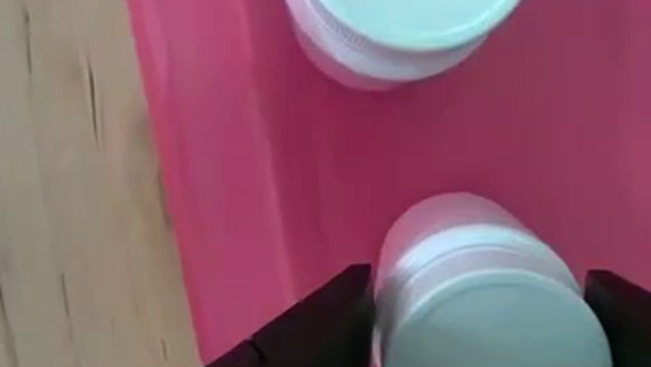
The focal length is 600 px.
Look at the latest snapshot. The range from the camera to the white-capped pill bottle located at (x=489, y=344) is 87 mm.
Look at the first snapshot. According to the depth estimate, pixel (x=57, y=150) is 157 mm from the camera.
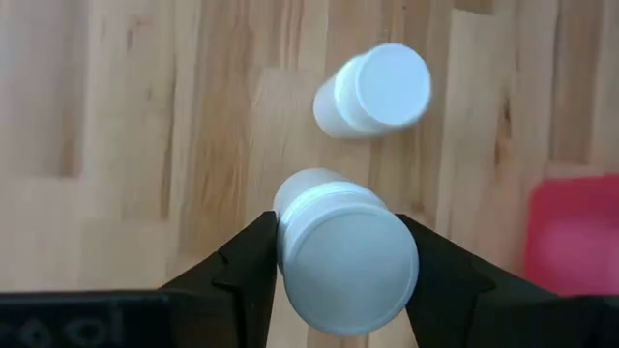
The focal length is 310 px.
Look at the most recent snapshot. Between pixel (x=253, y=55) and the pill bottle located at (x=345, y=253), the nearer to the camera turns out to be the pill bottle located at (x=345, y=253).
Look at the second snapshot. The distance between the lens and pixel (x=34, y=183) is 169 mm.
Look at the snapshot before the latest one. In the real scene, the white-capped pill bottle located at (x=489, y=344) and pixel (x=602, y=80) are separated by 101 mm, point to point.
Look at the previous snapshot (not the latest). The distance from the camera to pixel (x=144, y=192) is 158 mm.
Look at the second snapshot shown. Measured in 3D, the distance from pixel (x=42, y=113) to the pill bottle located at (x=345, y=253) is 187 mm.
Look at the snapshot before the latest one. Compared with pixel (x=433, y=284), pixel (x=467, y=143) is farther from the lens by 67 mm.
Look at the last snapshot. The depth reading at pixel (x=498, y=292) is 59 mm.
